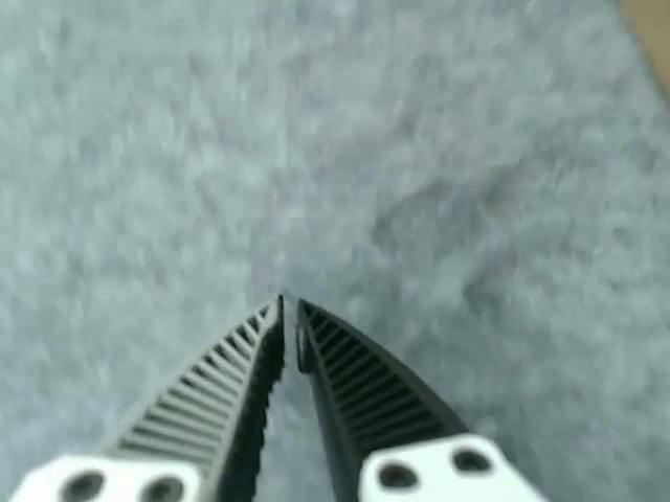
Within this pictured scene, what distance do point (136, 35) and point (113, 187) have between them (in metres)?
0.067

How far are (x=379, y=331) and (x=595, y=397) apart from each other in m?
0.069

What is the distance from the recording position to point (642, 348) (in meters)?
0.150

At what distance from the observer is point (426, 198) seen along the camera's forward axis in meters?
0.166

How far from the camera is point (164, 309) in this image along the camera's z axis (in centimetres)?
15.8

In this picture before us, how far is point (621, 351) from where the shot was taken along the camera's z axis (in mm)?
150

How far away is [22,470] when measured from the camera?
144mm

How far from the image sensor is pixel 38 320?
0.520 feet

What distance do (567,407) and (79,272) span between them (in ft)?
0.543

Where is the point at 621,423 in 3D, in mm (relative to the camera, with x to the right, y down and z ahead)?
(87, 51, 144)

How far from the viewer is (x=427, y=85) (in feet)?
0.590

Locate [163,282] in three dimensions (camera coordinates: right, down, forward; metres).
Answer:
(-0.058, 0.010, 0.161)

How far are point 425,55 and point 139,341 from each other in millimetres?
148

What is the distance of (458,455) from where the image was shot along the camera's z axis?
0.076 metres

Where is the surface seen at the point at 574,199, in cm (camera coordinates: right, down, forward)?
(8.4, -1.9, 16.5)

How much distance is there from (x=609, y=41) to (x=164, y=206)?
18.1 centimetres

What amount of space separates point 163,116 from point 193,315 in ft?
0.256

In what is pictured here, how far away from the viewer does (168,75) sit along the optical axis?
0.185m
